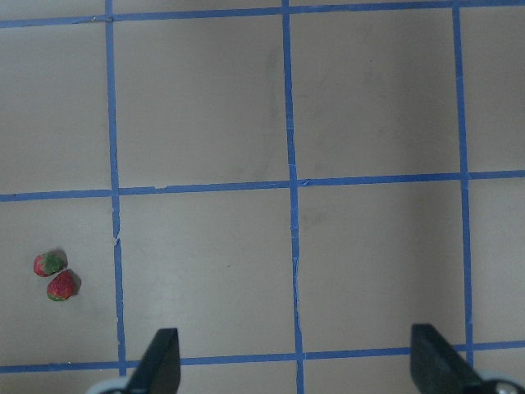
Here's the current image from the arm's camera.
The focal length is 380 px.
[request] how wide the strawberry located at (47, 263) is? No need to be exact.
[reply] Roughly 4 cm.
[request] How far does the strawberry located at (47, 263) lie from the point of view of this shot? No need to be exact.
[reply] Roughly 49 cm.
